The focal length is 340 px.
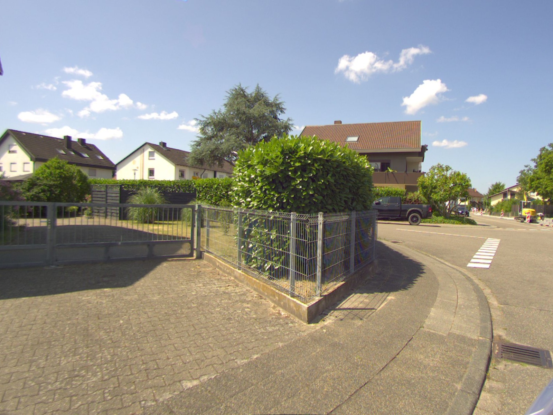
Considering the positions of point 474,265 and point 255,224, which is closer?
point 255,224

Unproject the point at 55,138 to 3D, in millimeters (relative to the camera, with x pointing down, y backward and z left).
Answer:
(-11630, -62093, 38772)

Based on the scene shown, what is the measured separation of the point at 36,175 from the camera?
67.5ft

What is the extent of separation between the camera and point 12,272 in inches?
243

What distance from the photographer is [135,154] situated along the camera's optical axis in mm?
53655

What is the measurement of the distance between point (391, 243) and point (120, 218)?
13.3 metres

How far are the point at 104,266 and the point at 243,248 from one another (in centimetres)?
286

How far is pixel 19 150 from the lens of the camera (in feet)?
180

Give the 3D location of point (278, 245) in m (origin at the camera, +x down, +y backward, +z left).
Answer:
(0.57, -5.31, -0.04)

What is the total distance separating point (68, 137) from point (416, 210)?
198 feet

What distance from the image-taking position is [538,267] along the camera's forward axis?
7993mm

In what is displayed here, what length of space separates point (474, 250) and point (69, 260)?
1116cm

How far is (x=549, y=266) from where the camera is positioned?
817 cm

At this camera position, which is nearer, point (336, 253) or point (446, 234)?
point (336, 253)

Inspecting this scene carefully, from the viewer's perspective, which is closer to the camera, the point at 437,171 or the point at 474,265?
the point at 474,265

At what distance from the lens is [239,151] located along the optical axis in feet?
23.2

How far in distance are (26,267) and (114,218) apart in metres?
12.2

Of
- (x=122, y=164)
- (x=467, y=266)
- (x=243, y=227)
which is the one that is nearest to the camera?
(x=243, y=227)

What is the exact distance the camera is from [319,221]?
17.3ft

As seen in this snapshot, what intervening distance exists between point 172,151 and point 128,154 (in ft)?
21.4

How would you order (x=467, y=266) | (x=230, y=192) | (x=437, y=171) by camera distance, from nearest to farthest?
(x=230, y=192) < (x=467, y=266) < (x=437, y=171)

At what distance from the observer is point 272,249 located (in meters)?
5.50

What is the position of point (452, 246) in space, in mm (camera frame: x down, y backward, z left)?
(1314, -11800, -6195)
